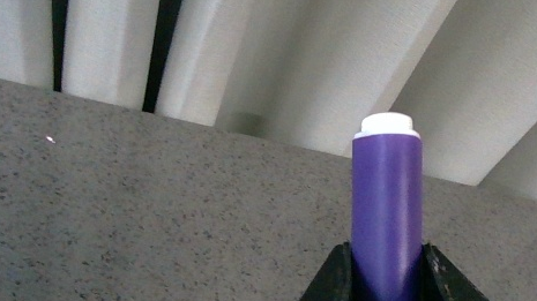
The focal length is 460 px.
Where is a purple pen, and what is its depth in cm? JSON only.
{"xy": [388, 148], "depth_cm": 9.3}
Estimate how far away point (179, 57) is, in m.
0.315
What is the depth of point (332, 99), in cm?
37.6
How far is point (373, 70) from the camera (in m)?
0.346
